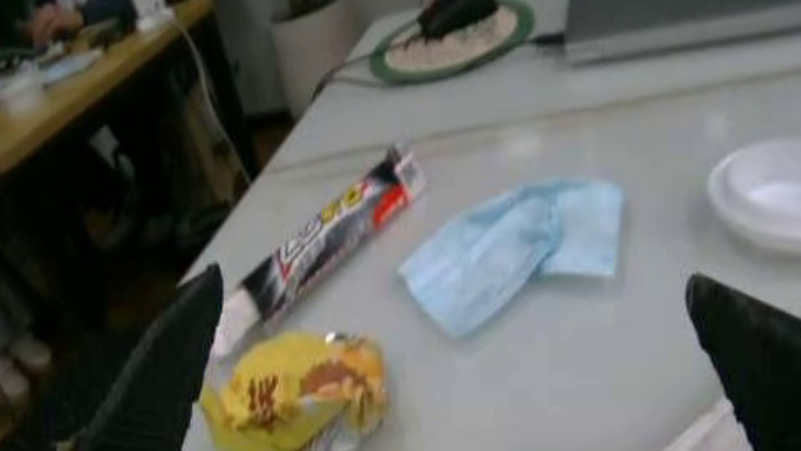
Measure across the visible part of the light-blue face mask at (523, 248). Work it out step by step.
True span ≈ 14.4 cm
Opposite edges: (412, 294), (621, 208)
Span in the image = √((621 − 412)² + (294 − 208)²) = 226 px
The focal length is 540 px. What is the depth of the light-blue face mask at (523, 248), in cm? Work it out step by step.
Depth = focal length × true span / span in the image = 540 × 14.4 / 226 = 34.4 cm
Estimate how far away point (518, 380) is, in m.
0.298
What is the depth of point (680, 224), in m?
0.348
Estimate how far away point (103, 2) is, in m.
1.793
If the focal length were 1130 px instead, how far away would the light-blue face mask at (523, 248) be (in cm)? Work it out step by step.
Depth = focal length × true span / span in the image = 1130 × 14.4 / 226 = 72.0 cm
